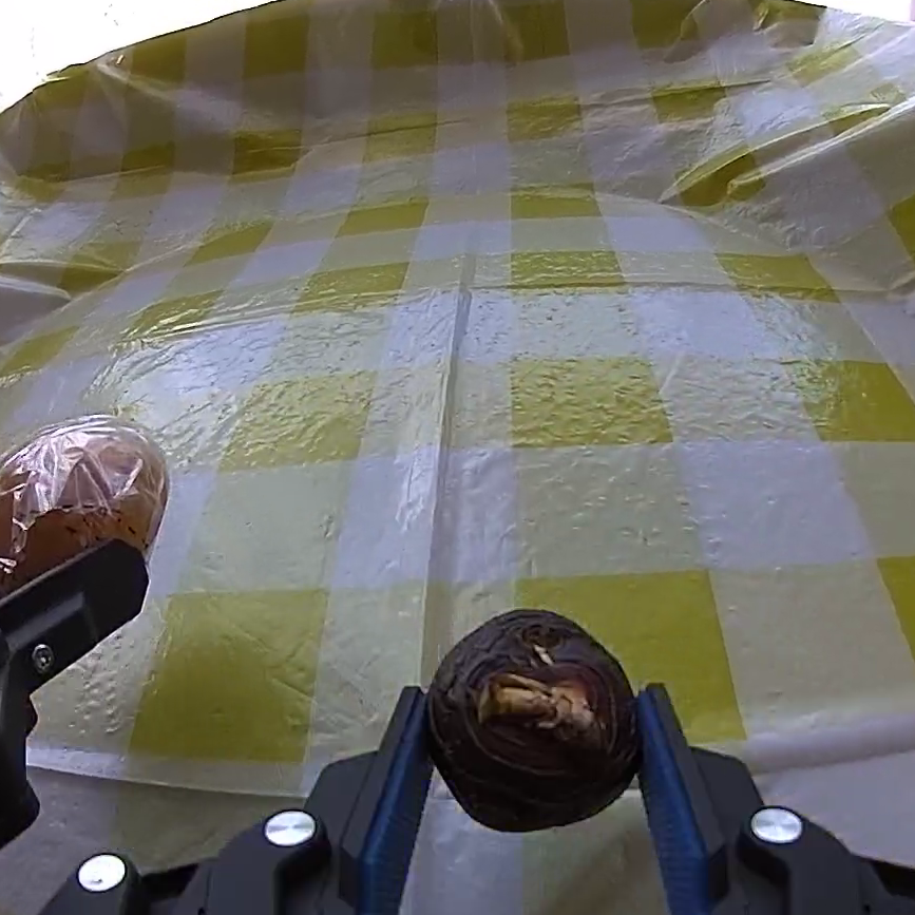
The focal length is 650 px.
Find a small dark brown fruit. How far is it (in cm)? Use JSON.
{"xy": [532, 736], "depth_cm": 10.3}
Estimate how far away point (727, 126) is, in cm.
37.3
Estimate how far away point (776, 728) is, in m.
0.153
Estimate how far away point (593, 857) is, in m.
0.134
